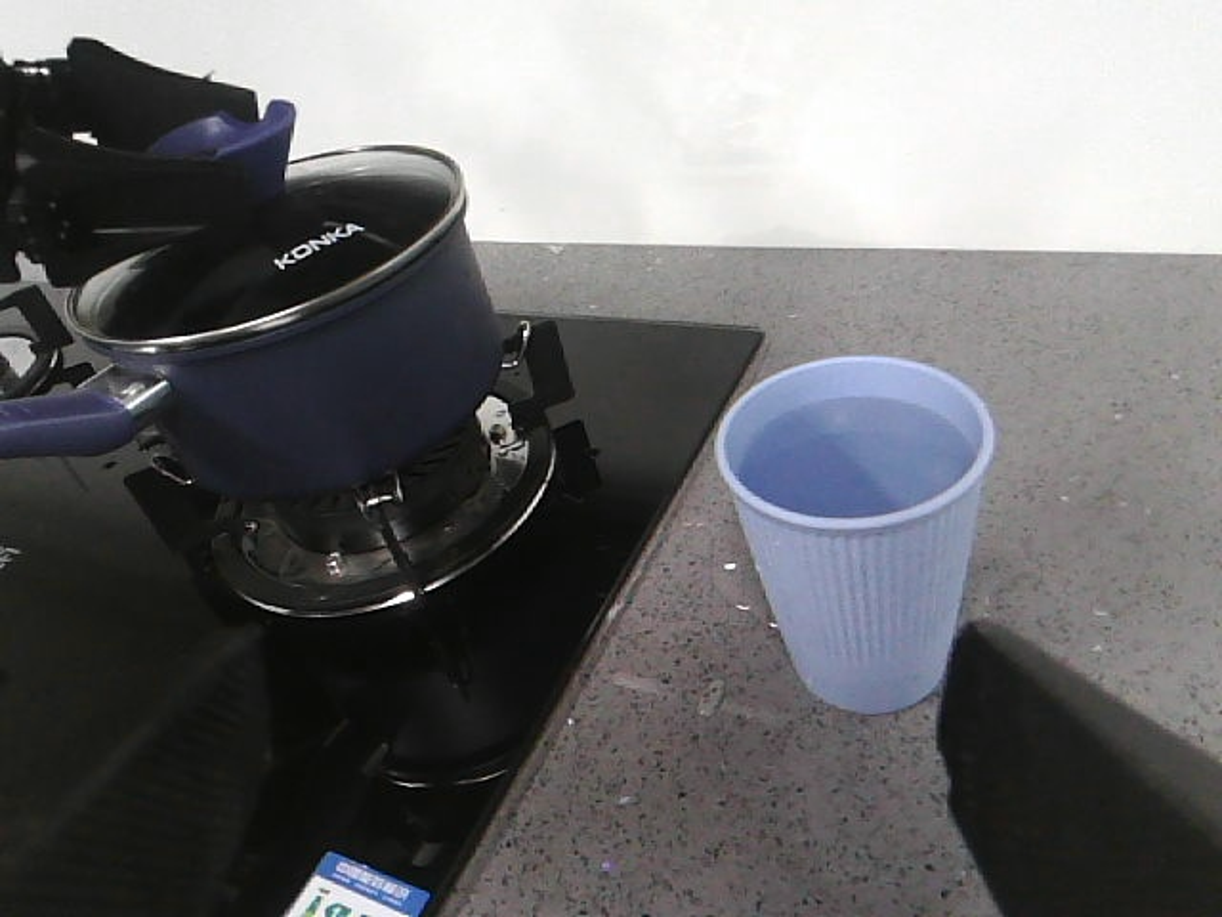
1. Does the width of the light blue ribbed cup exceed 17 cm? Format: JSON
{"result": false}
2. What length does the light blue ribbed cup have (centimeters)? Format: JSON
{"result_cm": 11.9}
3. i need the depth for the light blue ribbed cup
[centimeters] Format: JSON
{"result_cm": 33.5}
